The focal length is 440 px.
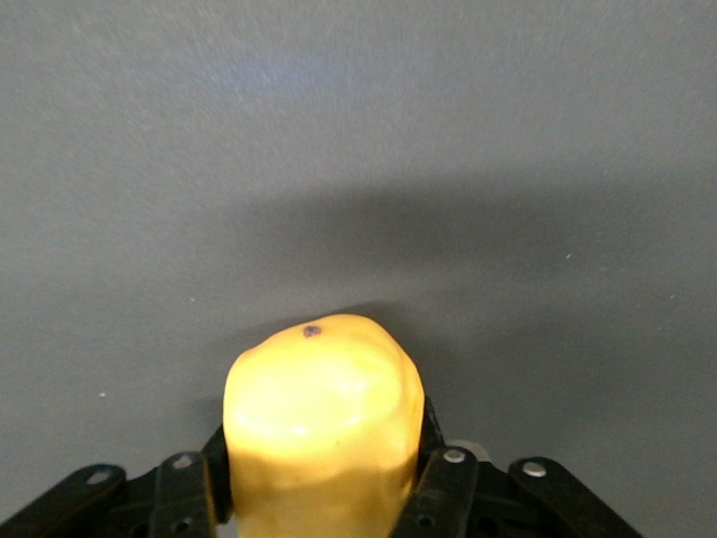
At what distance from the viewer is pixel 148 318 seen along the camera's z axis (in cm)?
14.9

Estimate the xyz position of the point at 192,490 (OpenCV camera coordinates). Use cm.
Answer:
(-3.8, 4.9, 9.7)

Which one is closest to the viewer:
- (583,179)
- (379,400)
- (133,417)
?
(379,400)

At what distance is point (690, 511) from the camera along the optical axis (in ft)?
0.600

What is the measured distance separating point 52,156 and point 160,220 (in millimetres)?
36

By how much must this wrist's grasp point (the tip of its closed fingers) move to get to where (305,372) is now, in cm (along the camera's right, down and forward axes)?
(-0.5, -3.5, -4.5)

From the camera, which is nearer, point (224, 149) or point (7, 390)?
point (224, 149)

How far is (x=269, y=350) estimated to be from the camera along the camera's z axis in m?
0.126

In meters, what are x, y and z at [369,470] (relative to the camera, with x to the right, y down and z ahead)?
(0.002, 0.052, 0.115)

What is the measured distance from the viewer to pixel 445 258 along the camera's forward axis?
0.146m

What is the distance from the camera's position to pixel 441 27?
12.5cm

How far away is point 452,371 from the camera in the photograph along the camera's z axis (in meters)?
0.159

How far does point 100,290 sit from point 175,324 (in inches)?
1.05

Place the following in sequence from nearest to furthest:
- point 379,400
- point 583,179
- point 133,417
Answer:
point 379,400 < point 583,179 < point 133,417

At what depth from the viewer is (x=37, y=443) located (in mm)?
163

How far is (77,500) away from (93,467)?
10 mm

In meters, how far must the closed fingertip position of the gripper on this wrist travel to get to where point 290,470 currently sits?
0.054

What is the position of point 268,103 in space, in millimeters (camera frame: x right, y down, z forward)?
(-28, -51, 130)

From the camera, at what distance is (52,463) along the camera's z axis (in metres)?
0.165

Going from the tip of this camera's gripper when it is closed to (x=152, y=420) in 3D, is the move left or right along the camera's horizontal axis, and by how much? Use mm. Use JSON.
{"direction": "left", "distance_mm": 68}

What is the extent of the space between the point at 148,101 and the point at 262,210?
0.046 meters

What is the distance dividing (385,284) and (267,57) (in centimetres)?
7.9

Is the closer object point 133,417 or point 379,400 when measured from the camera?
point 379,400

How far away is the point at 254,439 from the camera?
115 mm

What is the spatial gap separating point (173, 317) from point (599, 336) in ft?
0.498

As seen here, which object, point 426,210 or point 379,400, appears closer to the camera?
point 379,400
